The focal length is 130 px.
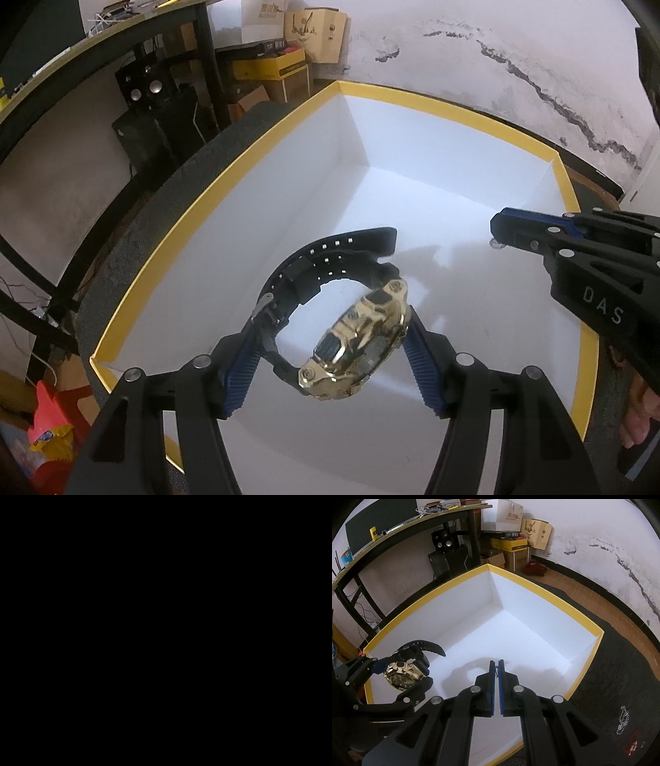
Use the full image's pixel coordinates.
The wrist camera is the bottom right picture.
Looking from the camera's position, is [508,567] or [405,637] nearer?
[405,637]

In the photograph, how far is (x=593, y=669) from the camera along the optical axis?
193mm

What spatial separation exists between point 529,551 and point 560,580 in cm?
46.0

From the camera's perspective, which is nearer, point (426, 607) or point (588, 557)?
point (426, 607)

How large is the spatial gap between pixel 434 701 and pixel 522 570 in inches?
55.07

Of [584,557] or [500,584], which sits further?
[584,557]

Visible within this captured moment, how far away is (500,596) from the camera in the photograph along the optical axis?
26.8 cm

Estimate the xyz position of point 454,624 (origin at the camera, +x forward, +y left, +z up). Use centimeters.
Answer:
(26.6, 9.5, 2.0)

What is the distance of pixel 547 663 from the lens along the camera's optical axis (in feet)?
0.686

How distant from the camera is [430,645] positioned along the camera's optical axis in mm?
150

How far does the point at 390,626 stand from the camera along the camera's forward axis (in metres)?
0.156

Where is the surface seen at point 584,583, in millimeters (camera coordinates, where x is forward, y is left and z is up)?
(1087, -986, 562)

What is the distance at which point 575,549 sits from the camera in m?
0.906

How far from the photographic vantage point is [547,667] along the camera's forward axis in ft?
0.673

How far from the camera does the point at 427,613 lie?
7.91 inches

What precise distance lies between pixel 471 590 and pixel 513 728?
26.2 centimetres

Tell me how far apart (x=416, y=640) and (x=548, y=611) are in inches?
7.75
